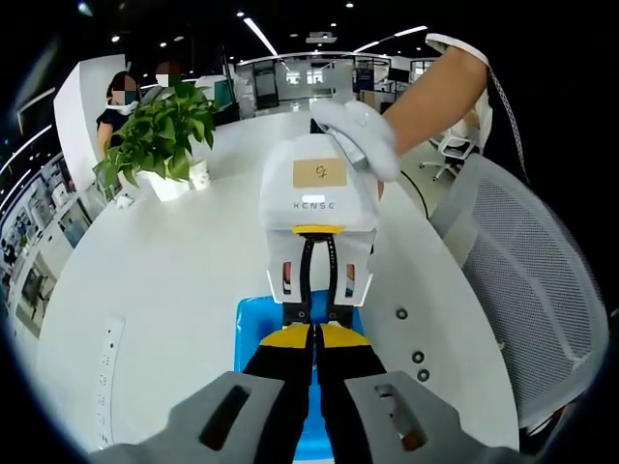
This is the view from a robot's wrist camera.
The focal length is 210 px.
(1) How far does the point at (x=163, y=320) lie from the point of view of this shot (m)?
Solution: 0.22 m
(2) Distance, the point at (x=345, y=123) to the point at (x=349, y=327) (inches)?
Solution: 6 in
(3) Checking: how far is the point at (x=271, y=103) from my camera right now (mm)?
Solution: 4736 mm
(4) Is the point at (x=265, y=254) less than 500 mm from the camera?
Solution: yes
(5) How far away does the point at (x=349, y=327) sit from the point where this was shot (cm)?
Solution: 16 cm
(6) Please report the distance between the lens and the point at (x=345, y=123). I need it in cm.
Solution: 9 cm
